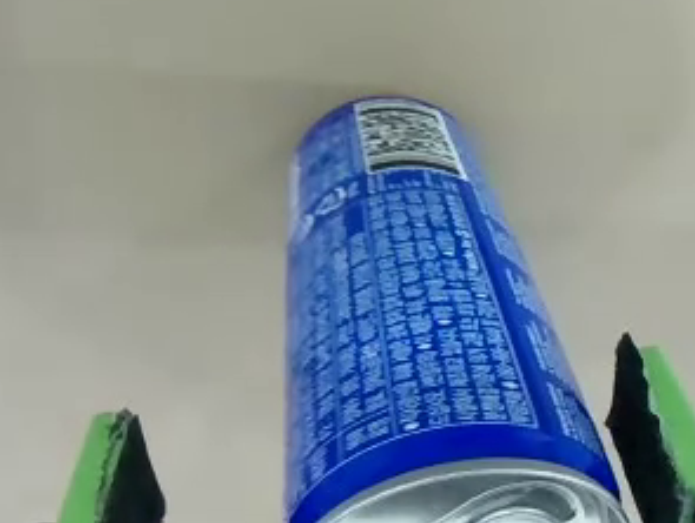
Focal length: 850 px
Where along the depth axis is the spot at (592, 514), counting from the camera? Answer: 112 mm
Is the spot at (634, 135) further away from the camera than the spot at (382, 272)? Answer: yes
Camera distance of the spot at (540, 74)? Answer: 213 mm
Please report the distance between the lens and the spot at (64, 283). Answer: 243 mm
what is distance of the spot at (229, 319) to the camera Answer: 252 mm
In this picture, how far from the camera is the spot at (104, 396)? Answer: 268 mm
